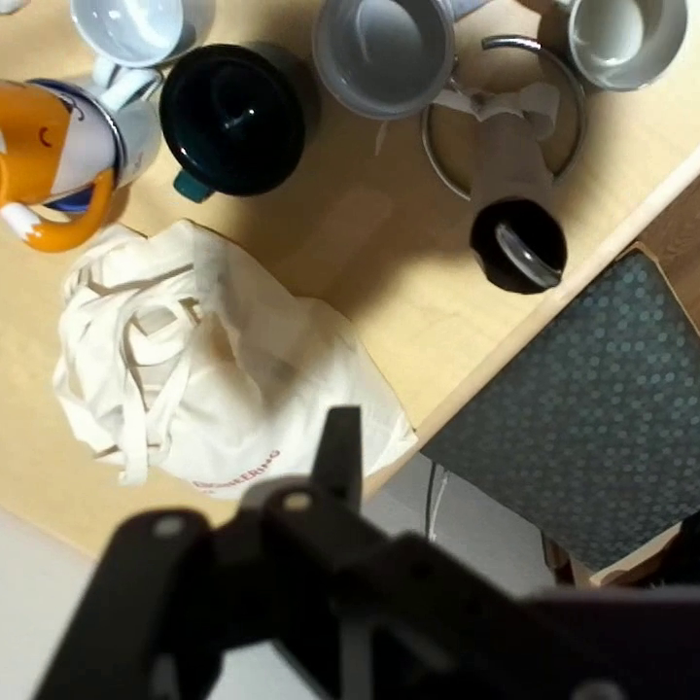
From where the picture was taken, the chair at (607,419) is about 103.4 cm away.
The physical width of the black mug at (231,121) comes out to 10.2 cm.
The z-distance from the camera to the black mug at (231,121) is 53.5 cm.
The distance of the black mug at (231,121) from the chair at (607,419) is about 70.3 cm.
